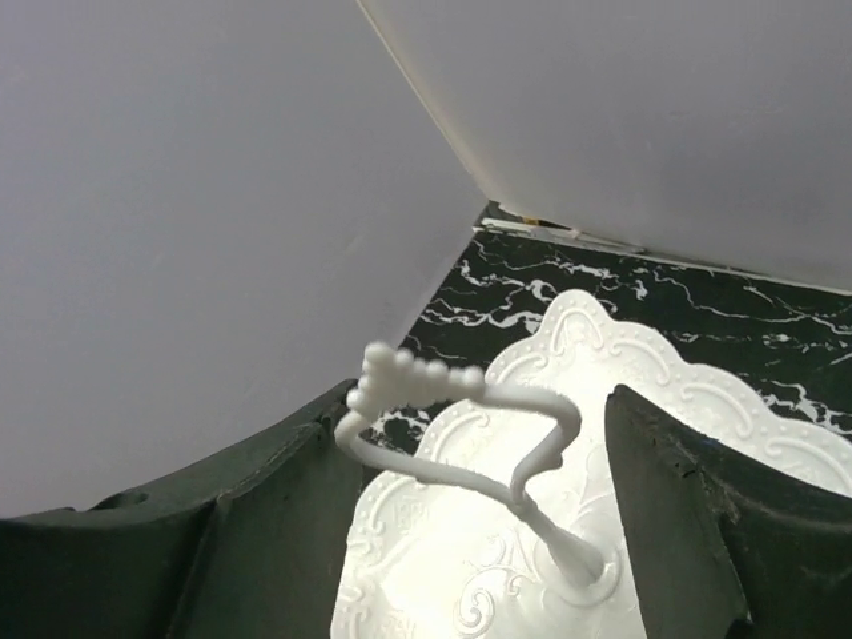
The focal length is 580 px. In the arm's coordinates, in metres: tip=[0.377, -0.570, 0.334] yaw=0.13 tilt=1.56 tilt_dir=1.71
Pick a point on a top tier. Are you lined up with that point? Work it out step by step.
Top tier: pixel (700, 401)
Spot straight below the gripper: (550, 475)
Gap right in the picture ≈ 0.051 m
Gap up in the picture ≈ 0.014 m
Picture right, in the arm's axes = (cos(yaw), sin(yaw)) = (cos(0.13), sin(0.13)) = (0.992, 0.130)
Picture up, in the arm's axes = (-sin(yaw), cos(yaw)) = (-0.130, 0.992)
Move = gap right × picture right + gap up × picture up = 0.051 × (0.992, 0.130) + 0.014 × (-0.130, 0.992) = (0.049, 0.021) m
Goal = tip + move = (0.377, -0.570) + (0.049, 0.021) = (0.426, -0.549) m
Length of the move = √(0.049² + 0.021²) = 0.053 m
Lined up (within 0.02 m)? 0.053 ≥ 0.02, so no
